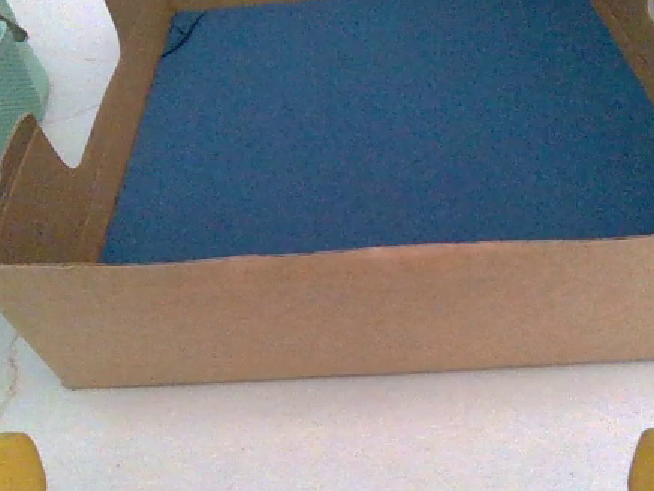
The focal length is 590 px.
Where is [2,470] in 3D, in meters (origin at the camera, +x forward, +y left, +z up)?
(0.084, 0.047, -0.033)

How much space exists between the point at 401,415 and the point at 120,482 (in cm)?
7.6

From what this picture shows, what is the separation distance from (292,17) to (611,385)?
8.61 inches

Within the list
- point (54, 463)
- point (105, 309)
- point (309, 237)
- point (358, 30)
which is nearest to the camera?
point (105, 309)

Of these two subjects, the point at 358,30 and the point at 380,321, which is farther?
the point at 358,30

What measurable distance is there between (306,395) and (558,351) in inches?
2.72

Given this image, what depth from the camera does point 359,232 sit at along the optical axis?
0.197 m

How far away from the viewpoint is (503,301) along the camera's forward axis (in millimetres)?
135

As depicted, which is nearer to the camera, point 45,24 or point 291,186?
point 291,186

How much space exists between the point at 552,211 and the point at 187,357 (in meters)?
0.125

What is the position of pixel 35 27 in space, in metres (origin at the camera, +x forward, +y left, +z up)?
(0.315, 0.158, 0.118)

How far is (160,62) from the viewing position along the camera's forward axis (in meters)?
0.272

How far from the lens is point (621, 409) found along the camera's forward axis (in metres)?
0.155

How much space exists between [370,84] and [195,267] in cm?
15.1

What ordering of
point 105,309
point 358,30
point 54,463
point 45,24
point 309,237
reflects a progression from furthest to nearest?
point 45,24, point 358,30, point 309,237, point 54,463, point 105,309

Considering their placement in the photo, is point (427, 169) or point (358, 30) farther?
point (358, 30)

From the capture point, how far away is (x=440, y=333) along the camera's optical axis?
0.146 metres

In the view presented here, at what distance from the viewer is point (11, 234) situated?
14.9cm

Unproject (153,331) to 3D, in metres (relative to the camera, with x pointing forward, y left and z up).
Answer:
(0.145, 0.043, -0.021)

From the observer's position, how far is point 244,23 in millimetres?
288

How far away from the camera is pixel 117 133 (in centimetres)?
22.5

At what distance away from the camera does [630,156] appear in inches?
8.17

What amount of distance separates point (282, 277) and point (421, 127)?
0.123 metres
